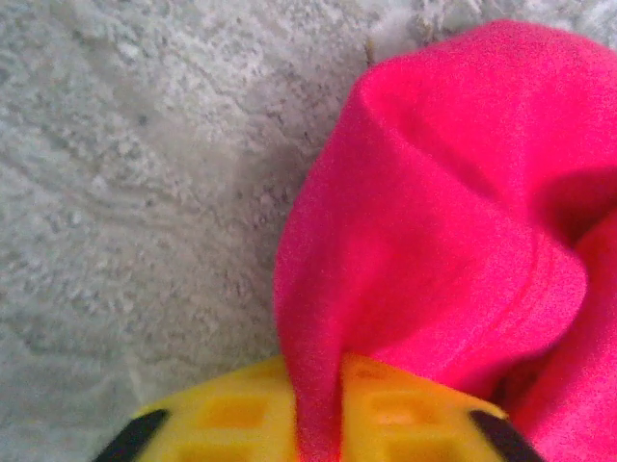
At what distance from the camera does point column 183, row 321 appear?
0.074 meters
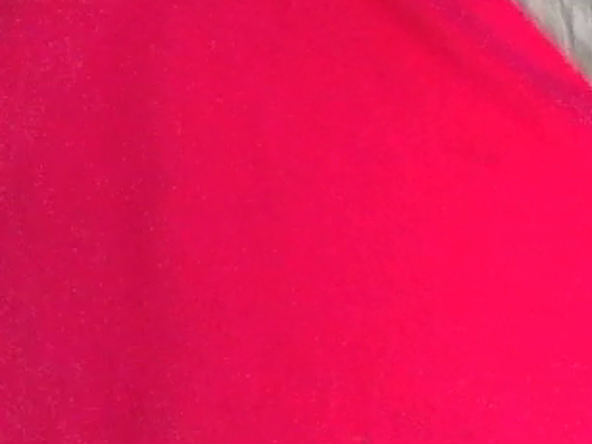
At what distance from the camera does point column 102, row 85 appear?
0.213 meters
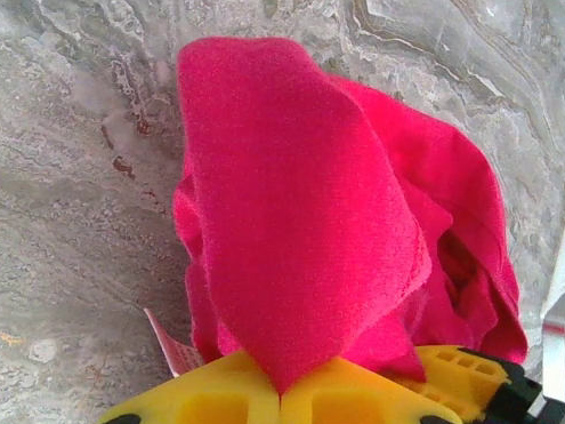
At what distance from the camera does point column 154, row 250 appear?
0.207 meters
